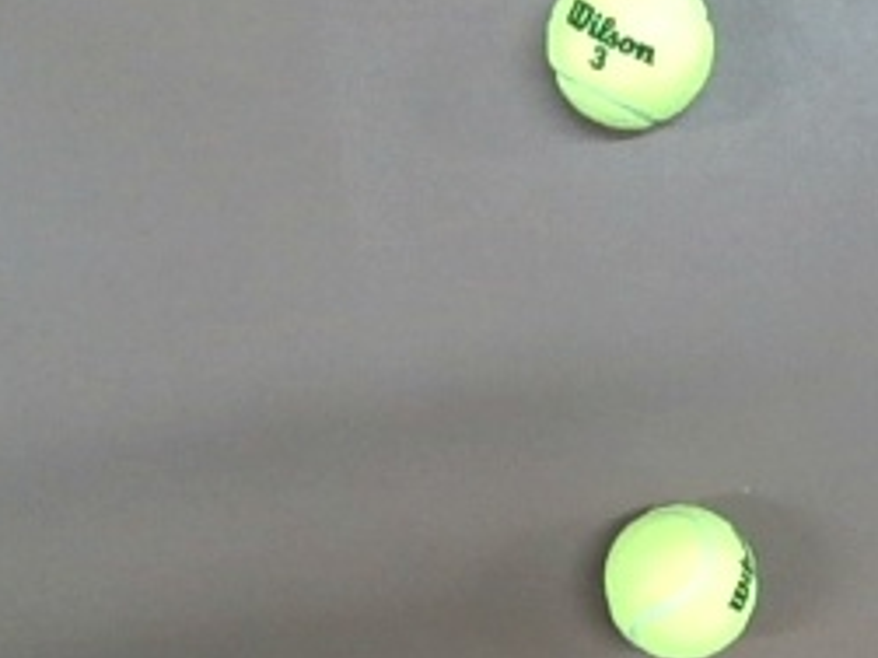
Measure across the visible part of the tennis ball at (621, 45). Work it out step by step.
Actual size ≈ 6.3 cm
Opposite edges: (557, 72), (703, 13)
Apparent size = √((703 − 557)² + (72 − 13)²) = 157 px
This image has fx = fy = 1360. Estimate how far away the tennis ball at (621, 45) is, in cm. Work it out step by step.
Depth = focal length × actual size / apparent size = 1360 × 6.3 / 157 = 54.6 cm
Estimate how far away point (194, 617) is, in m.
0.64
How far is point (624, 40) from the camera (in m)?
0.53
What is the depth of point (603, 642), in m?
0.64
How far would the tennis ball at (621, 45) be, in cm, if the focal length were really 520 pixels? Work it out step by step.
Depth = focal length × actual size / apparent size = 520 × 6.3 / 157 = 20.9 cm
